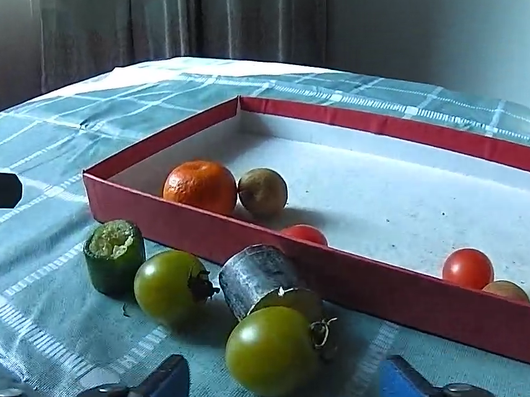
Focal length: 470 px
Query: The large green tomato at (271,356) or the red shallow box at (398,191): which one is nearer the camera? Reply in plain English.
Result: That would be the large green tomato.
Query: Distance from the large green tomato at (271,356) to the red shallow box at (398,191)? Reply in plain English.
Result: 19.1 centimetres
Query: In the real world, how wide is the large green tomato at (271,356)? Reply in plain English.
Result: The large green tomato at (271,356): about 3.4 centimetres.
